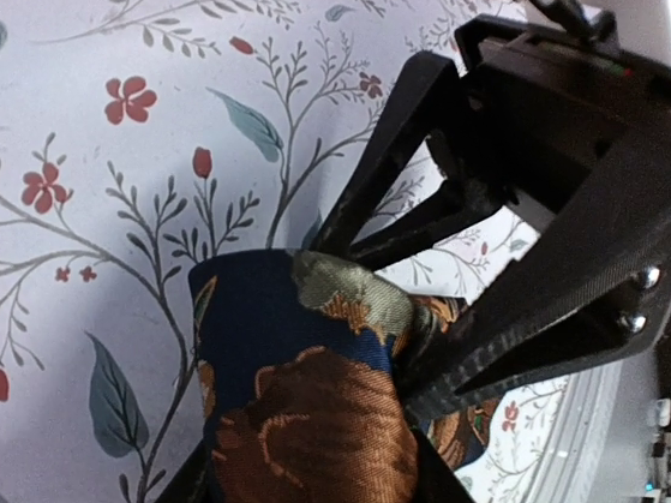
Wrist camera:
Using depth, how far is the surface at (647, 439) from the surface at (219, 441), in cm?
73.4 cm

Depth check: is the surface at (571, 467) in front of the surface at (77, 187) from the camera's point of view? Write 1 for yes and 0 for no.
0

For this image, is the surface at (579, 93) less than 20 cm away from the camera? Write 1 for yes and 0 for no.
1

